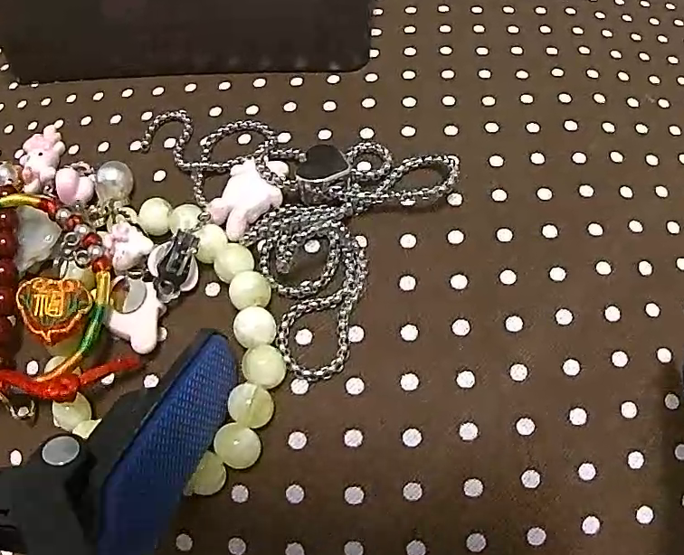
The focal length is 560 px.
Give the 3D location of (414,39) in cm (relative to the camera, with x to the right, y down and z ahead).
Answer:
(2.2, -7.8, 17.1)

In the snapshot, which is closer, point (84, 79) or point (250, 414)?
point (250, 414)

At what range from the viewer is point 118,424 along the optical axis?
86 mm

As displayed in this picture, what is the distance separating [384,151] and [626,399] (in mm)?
88

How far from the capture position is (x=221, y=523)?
0.352 ft

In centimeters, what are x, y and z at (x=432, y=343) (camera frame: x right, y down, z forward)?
(1.9, 1.5, 12.2)

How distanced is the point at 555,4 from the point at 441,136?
82 millimetres

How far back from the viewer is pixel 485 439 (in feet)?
0.36

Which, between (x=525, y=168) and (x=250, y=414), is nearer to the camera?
(x=250, y=414)

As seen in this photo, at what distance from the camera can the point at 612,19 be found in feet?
0.56

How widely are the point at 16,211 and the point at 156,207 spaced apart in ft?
0.15

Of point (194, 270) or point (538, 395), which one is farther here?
point (194, 270)

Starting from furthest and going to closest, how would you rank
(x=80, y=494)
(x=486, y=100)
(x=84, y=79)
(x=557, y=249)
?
(x=84, y=79) > (x=486, y=100) > (x=557, y=249) > (x=80, y=494)

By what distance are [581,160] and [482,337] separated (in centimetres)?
6.0

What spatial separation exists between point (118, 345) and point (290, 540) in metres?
0.06

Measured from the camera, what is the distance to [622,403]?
0.11 meters

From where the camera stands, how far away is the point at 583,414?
110 mm

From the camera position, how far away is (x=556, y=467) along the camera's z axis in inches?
4.14

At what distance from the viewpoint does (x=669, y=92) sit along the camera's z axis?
0.15m

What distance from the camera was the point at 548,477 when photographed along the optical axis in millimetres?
104

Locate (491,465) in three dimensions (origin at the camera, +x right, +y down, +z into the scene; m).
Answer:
(0.029, 0.039, 0.107)

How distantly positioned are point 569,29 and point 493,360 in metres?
0.12

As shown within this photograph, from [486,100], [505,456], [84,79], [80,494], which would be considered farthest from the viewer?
[84,79]
